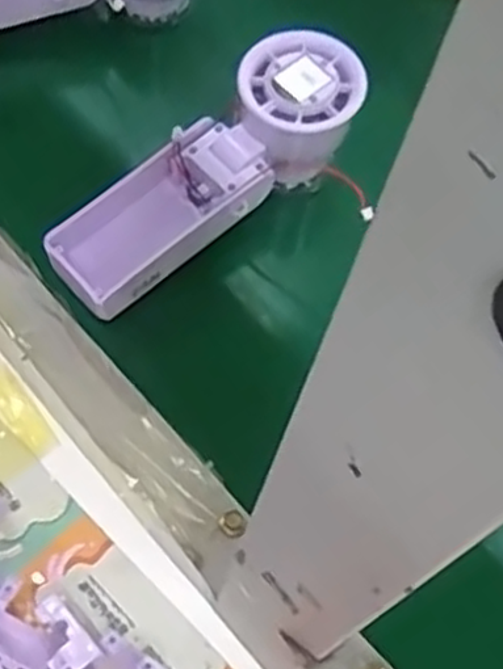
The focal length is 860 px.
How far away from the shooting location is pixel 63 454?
0.355 m

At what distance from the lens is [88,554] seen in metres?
0.334

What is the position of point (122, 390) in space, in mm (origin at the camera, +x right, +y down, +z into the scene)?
(-59, 26, 388)

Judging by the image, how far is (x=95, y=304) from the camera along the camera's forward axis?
15.27 inches

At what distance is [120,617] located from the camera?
0.326 metres

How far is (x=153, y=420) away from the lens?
1.245 feet

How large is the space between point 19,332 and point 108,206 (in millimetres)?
76

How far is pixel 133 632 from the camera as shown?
1.058 ft

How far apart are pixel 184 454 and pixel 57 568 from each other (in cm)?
7.7

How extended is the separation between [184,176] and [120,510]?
17.4 centimetres

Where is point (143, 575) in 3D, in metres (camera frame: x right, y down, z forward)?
(-0.043, 0.096, 0.332)

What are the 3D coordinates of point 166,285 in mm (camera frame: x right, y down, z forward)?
(-42, -22, 416)

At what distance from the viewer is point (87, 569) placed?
0.331 metres

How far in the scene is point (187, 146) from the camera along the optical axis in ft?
1.389

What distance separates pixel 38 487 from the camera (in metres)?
0.343

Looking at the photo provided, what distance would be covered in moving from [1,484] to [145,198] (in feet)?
0.539
